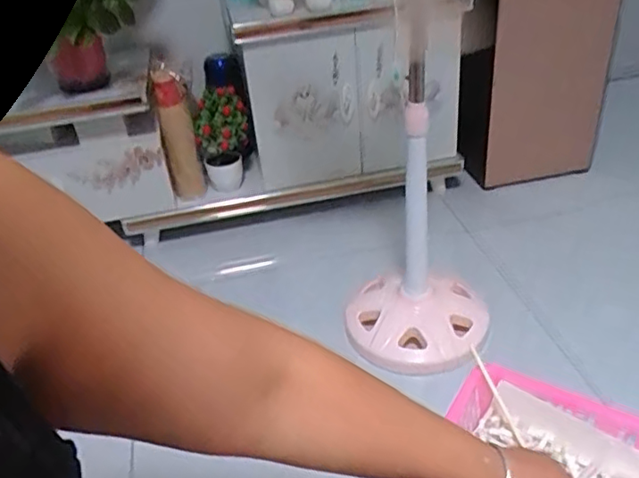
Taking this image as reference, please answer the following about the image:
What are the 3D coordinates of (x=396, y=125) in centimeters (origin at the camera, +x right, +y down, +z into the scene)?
(18.1, -26.6, 141.3)

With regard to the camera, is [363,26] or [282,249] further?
[282,249]

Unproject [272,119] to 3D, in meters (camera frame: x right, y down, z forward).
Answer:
(-0.109, -0.280, 1.411)

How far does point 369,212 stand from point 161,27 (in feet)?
2.33

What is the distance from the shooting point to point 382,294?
1.19 meters

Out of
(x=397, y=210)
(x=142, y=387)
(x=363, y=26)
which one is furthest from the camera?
(x=397, y=210)

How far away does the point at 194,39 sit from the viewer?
1537 millimetres

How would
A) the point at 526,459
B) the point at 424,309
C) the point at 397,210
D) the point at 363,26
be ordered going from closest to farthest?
the point at 526,459 < the point at 424,309 < the point at 363,26 < the point at 397,210

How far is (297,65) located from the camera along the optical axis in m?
1.33

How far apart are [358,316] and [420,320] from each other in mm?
128

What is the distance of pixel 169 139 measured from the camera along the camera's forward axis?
4.547 feet

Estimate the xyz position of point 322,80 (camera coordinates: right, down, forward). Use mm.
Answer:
(7, -349, 1330)

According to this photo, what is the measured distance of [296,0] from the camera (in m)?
1.28

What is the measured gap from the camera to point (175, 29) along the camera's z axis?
1.54 meters

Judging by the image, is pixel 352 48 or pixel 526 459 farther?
pixel 352 48

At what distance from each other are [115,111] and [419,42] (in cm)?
76.6

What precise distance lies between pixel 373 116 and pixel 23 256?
1.17m

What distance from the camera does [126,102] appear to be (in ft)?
4.39

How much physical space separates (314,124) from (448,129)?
1.083 feet

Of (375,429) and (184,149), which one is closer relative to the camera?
(375,429)

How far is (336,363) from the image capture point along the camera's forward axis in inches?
17.97

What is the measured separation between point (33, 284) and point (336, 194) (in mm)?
1280

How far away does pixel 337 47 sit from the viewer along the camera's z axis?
4.247 feet
